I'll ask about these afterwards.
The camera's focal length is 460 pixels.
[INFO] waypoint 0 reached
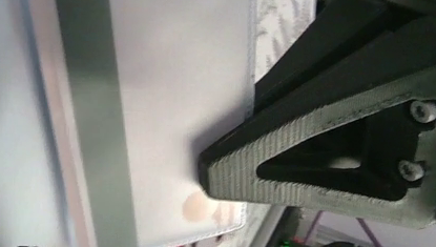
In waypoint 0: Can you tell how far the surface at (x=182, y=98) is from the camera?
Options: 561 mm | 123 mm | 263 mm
123 mm
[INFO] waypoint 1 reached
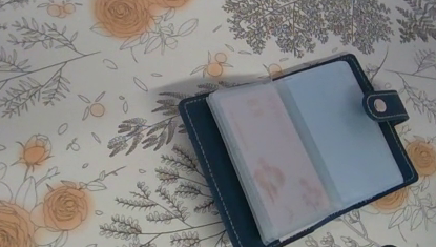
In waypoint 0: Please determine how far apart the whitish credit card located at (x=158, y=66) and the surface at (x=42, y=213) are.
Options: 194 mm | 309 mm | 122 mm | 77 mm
77 mm
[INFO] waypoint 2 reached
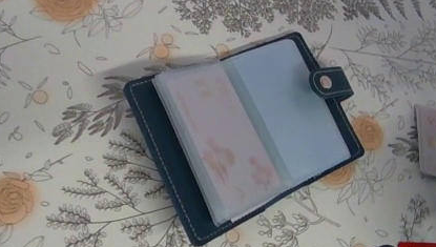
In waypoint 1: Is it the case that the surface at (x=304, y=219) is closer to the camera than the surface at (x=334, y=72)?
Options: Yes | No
Yes
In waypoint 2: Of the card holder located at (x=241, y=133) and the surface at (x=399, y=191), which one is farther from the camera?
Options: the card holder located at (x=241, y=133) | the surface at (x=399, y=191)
the surface at (x=399, y=191)
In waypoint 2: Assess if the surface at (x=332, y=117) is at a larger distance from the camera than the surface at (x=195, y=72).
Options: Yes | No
Yes
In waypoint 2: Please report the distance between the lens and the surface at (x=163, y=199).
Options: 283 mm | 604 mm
283 mm
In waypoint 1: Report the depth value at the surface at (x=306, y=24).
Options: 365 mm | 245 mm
365 mm
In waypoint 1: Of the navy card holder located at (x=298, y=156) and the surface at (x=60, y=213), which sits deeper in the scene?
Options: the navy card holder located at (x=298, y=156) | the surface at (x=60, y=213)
the navy card holder located at (x=298, y=156)
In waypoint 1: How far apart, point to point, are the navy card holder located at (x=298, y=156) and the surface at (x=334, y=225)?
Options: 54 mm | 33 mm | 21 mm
54 mm
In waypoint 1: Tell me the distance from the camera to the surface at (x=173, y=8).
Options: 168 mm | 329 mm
329 mm
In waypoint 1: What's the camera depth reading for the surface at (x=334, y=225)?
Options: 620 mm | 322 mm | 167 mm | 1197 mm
322 mm
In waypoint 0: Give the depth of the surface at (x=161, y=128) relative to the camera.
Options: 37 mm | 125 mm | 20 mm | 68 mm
125 mm
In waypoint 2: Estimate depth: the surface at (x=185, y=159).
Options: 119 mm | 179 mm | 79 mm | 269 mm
269 mm
